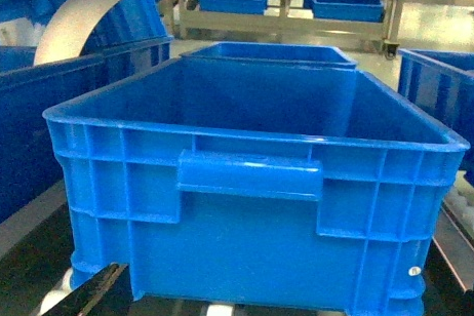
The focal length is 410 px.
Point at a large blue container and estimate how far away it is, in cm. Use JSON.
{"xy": [283, 185], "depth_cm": 29.5}
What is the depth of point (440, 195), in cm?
31.5
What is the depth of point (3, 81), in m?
0.442
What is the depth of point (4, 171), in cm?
46.0
